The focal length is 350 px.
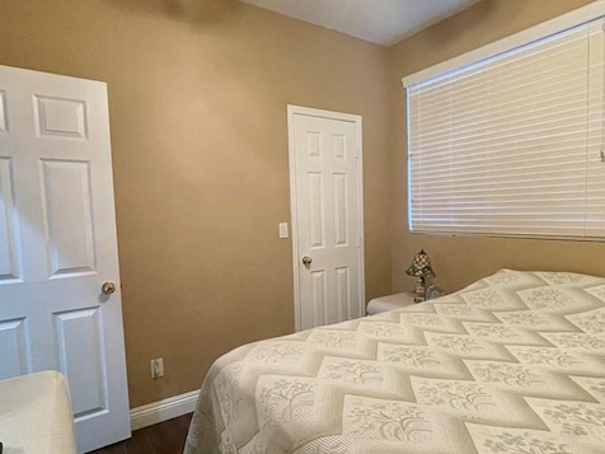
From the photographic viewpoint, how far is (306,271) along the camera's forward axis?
9.31ft

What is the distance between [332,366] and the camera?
1273 mm

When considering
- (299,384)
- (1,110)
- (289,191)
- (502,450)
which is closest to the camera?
(502,450)

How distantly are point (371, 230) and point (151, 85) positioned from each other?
2.00 metres

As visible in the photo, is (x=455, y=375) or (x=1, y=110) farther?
(x=1, y=110)

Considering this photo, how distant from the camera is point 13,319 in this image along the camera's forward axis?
1826mm

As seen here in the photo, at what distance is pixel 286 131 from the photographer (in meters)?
2.72

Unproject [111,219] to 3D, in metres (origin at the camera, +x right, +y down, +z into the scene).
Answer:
(-1.05, -0.04, 2.05)

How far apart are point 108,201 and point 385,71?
251 cm

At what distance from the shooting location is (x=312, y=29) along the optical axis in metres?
2.82

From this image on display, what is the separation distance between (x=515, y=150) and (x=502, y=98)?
372mm

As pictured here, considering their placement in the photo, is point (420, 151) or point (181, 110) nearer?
point (181, 110)

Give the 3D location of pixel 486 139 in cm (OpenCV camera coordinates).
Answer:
(132, -62, 244)

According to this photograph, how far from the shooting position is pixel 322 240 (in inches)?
114

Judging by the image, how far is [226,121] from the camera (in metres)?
2.50

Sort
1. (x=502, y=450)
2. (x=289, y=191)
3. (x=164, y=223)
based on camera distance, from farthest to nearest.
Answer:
(x=289, y=191) > (x=164, y=223) > (x=502, y=450)

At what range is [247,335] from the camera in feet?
8.54

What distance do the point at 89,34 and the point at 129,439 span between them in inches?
91.0

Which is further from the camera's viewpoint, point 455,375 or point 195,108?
point 195,108

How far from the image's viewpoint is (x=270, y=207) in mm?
2667

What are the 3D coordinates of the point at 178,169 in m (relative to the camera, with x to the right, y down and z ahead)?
(-0.78, -0.36, 2.35)

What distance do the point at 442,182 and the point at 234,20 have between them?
6.29 feet

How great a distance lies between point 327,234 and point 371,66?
154 centimetres
